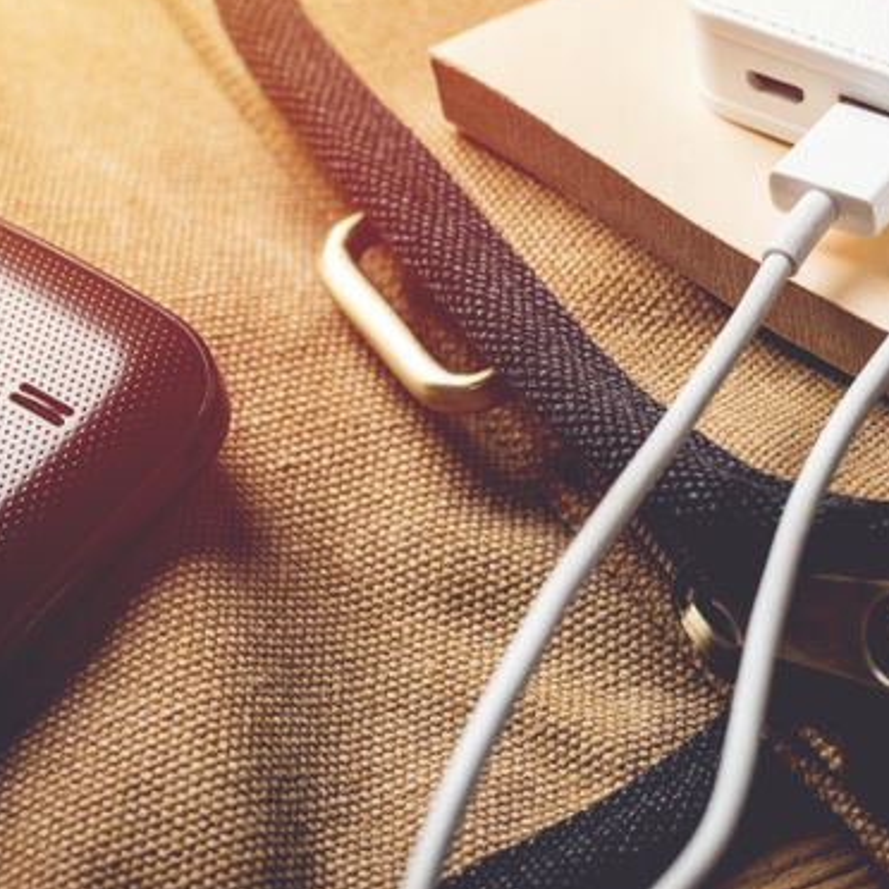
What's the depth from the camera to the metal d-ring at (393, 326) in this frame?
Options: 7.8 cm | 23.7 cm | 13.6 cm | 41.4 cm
23.7 cm
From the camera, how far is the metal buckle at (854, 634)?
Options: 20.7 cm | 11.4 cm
20.7 cm
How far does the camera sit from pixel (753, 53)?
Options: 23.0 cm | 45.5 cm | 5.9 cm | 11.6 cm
23.0 cm
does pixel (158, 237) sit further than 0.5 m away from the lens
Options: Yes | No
No
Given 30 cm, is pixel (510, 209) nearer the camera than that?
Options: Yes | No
Yes
